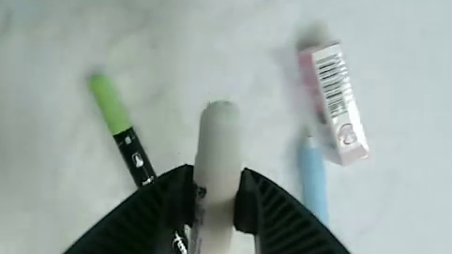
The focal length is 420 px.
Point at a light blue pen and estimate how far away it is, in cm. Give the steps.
Pixel: (314, 181)
Opposite edges: (301, 182), (326, 179)
Size in pixels = √((326 - 301)² + (182 - 179)²) = 25 px
True size ≈ 1.2 cm
Distance = focal length × true size / size in pixels = 420 × 1.2 / 25 = 20.2 cm
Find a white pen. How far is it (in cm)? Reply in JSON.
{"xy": [217, 147], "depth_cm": 12.4}
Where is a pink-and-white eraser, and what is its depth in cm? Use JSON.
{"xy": [336, 99], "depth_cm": 20.0}
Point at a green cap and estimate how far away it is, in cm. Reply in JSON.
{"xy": [117, 124], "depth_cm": 18.6}
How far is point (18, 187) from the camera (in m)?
0.19
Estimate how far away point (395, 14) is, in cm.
21.2
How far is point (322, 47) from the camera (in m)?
0.20
